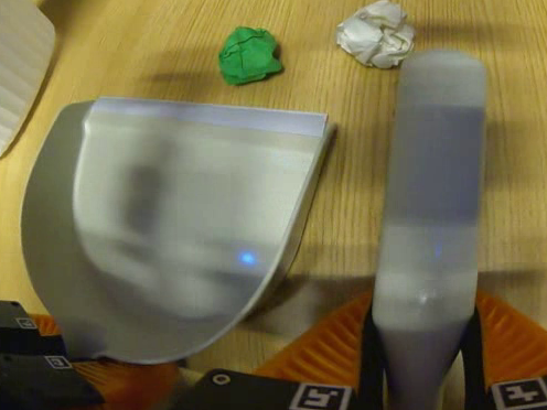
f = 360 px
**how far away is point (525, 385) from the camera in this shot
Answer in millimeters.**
about 61 mm

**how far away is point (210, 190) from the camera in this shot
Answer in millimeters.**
about 191 mm

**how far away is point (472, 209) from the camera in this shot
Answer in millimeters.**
about 101 mm

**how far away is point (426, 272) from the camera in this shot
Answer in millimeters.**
about 106 mm

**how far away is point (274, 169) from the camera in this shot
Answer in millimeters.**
about 179 mm

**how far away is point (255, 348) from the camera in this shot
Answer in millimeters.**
about 171 mm

